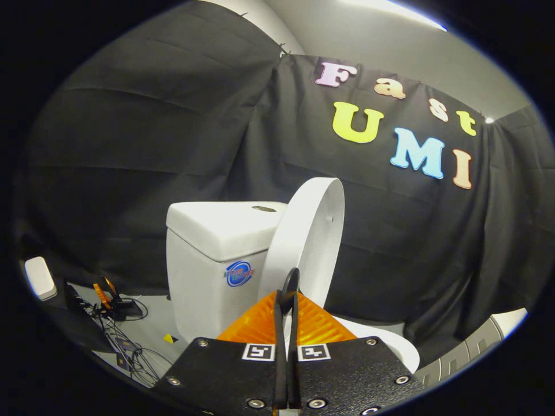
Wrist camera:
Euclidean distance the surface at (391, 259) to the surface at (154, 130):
131.8 cm
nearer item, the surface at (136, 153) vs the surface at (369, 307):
the surface at (136, 153)
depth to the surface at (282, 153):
96.4 cm
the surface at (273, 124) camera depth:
97.1 cm
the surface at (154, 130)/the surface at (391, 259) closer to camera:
the surface at (154, 130)
